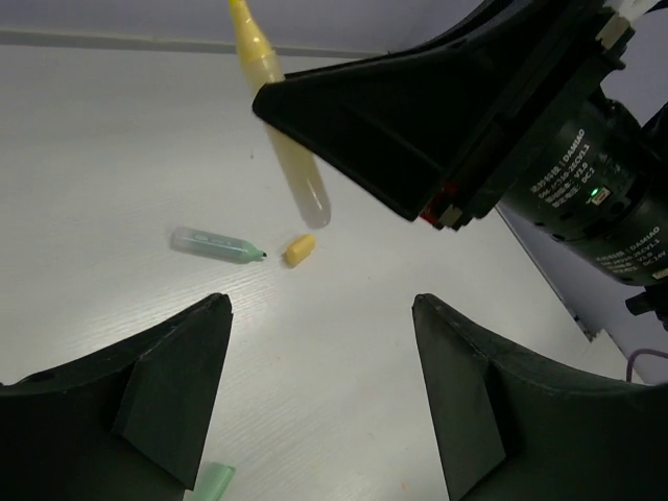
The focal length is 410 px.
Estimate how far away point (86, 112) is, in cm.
45.6
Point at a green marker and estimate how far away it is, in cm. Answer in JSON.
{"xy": [186, 239], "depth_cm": 43.4}
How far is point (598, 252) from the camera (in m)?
0.190
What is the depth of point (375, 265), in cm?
56.9
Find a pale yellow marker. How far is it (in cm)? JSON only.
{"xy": [261, 65], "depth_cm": 16.0}
